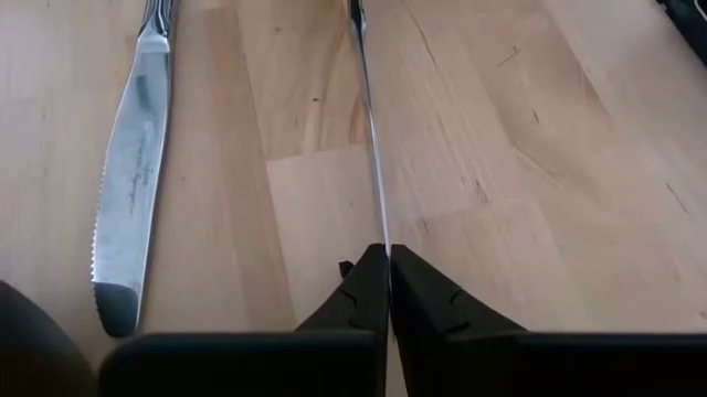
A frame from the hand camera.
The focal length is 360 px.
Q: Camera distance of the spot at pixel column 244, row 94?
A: It's roughly 14.8 centimetres from the lens.
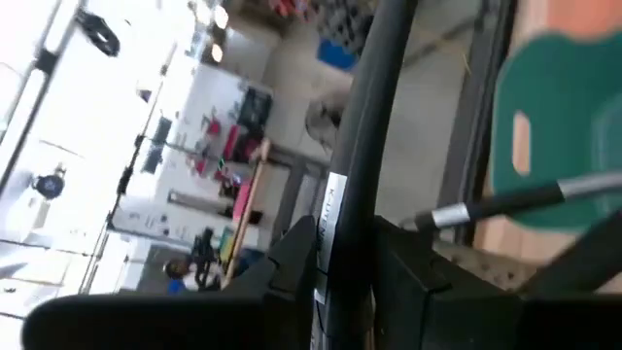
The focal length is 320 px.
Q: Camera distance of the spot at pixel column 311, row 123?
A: It's roughly 315.6 centimetres from the lens.
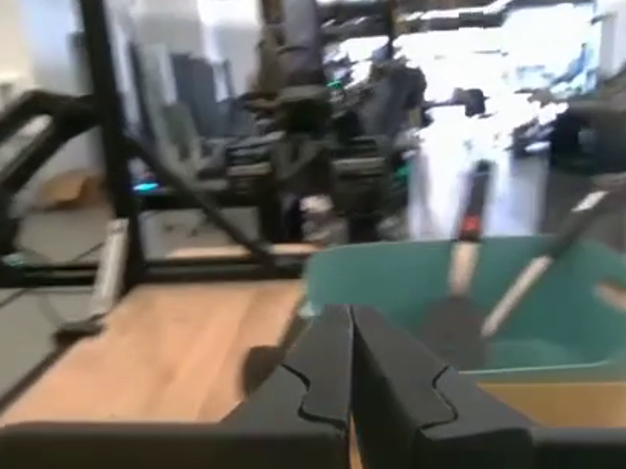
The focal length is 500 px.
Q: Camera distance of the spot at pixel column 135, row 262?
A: It's roughly 78.2 centimetres from the lens.
